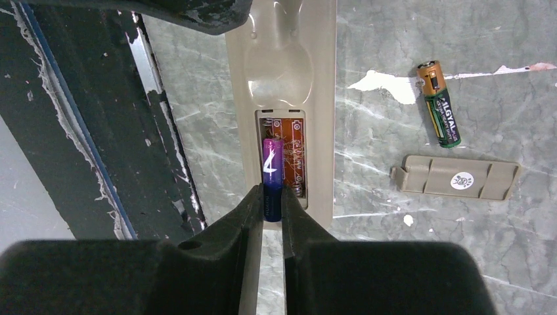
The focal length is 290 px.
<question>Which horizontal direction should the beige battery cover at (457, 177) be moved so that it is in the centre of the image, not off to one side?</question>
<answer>left</answer>
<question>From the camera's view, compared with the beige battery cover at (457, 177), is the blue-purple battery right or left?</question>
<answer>left</answer>
